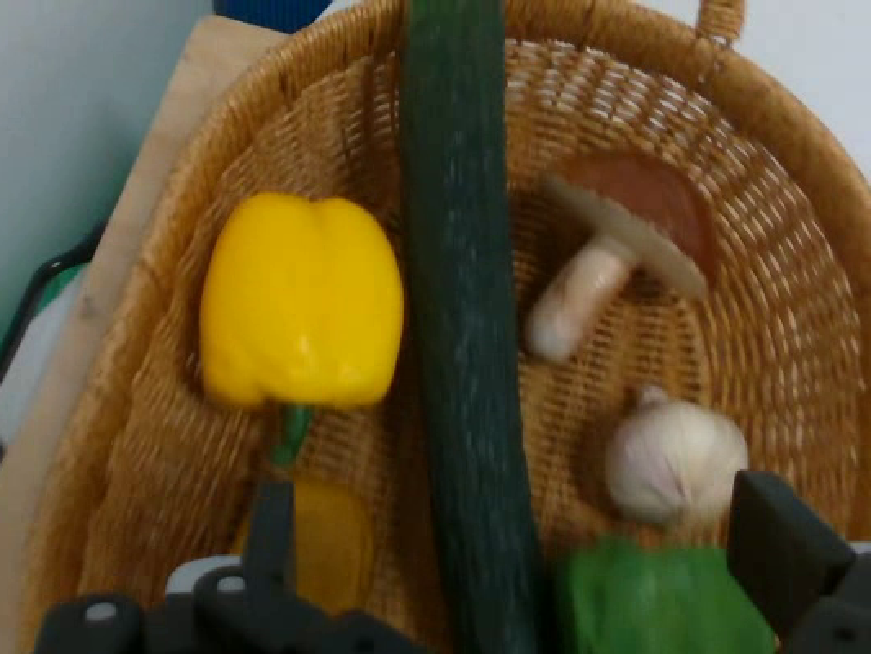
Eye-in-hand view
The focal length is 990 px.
From the camera's view, which side of the brown mushroom should I push, right or left, to slide it toward the yellow pepper at (303,290)?
Right.

Would a gripper entering from the left border of the photo reach the brown mushroom sooner than one entering from the right border?
No.

Which side edge of the image, left or right, would the wicker basket at (154,478) reach first if pushed sideways along the shortest route out?
Left.

To centre the yellow pepper at (303,290) in the frame, would a right or left pan of the camera help?
Left.

